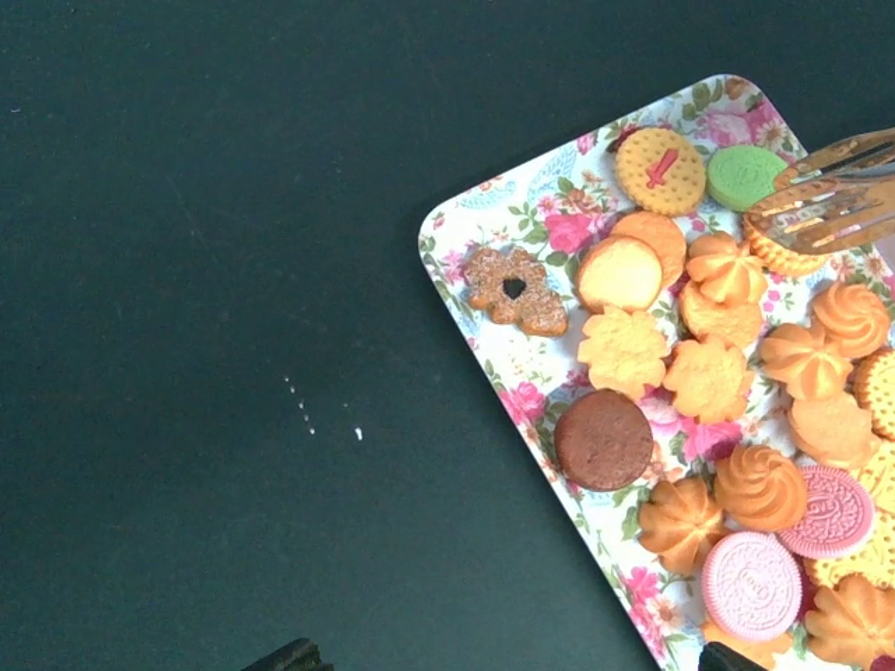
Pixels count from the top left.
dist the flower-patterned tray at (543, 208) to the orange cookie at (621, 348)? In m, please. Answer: roughly 0.085 m
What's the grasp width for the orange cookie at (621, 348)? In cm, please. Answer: About 3.9 cm, judging by the image.
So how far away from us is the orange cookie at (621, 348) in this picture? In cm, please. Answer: It's roughly 28.2 cm from the lens.
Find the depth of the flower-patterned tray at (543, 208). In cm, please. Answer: About 31.2 cm.
